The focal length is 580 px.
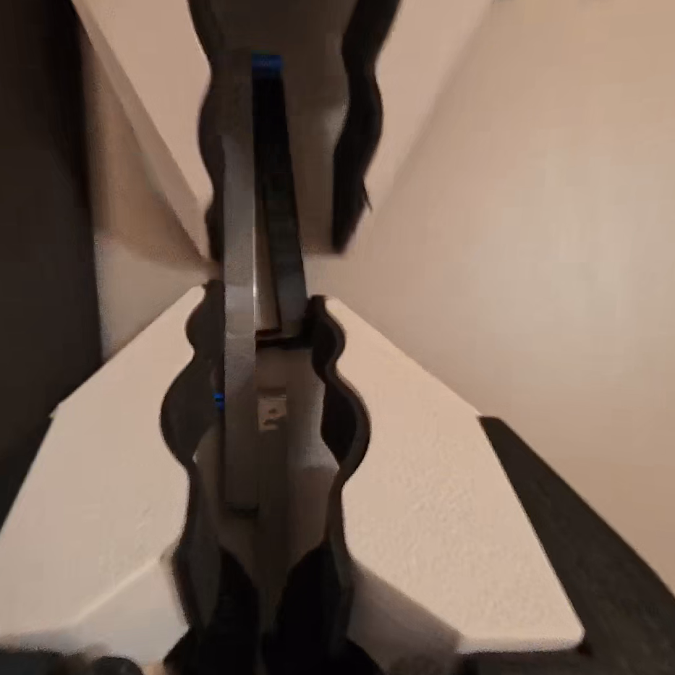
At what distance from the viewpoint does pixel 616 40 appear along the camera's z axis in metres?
0.176

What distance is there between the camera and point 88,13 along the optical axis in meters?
0.100

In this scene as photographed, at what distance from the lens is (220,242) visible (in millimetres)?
148

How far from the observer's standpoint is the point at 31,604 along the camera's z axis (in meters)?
0.062

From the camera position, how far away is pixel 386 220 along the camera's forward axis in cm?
16.2

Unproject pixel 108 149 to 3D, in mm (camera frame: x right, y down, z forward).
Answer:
(-62, -50, 152)

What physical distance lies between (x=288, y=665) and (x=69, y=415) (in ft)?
0.311

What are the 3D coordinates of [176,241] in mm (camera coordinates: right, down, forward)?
(-44, -25, 153)

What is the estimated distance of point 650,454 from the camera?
6.51 inches

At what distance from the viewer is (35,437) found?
0.277ft

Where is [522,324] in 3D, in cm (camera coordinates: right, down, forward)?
(4.9, -0.3, 16.4)

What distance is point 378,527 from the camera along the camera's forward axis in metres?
0.076

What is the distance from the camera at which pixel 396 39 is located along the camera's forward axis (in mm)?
114
